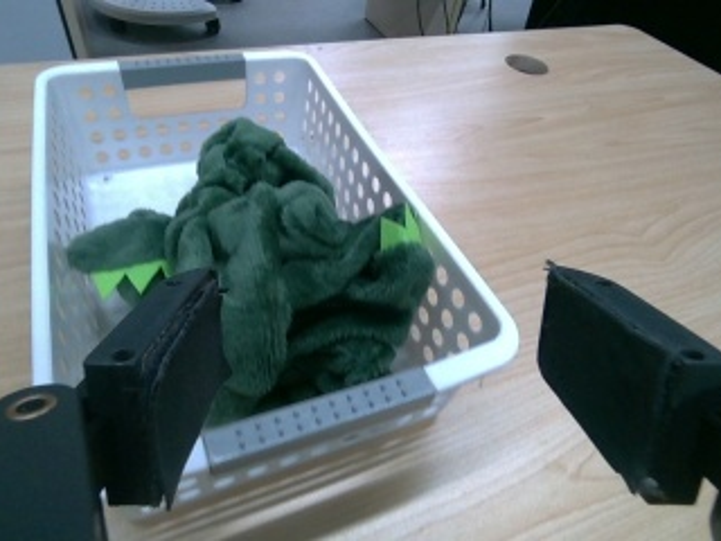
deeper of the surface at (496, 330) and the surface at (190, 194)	the surface at (190, 194)
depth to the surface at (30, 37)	114.9 cm
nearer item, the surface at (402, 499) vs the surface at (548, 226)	the surface at (402, 499)
